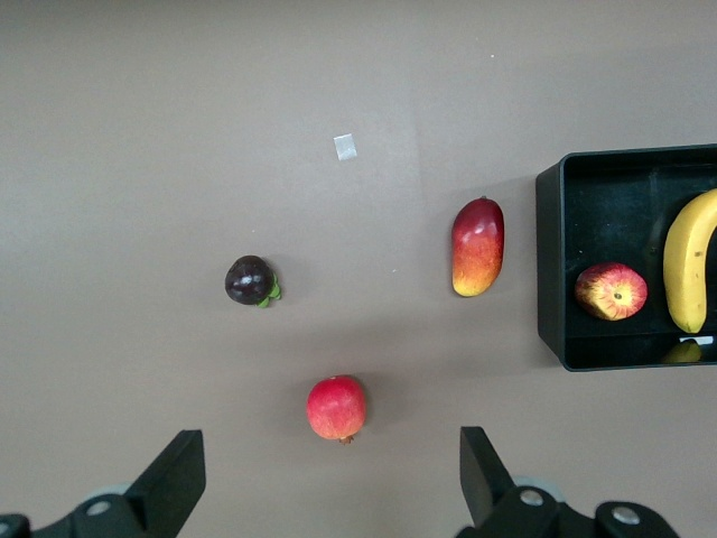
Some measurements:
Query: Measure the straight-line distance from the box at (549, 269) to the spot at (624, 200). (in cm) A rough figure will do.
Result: Approximately 15 cm.
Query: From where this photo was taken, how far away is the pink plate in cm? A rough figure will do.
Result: I don't see a pink plate.
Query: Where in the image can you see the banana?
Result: (690, 261)
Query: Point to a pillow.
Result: I'd need a view that shows the pillow, and this one doesn't.
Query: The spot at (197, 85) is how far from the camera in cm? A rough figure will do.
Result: Close to 55 cm.
